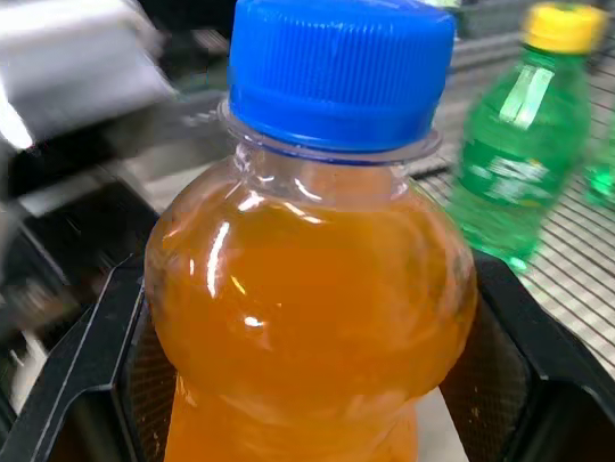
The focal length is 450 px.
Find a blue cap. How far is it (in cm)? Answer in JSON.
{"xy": [339, 65], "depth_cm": 5.3}
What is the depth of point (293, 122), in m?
0.057
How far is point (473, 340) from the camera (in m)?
0.072
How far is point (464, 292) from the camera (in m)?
0.067
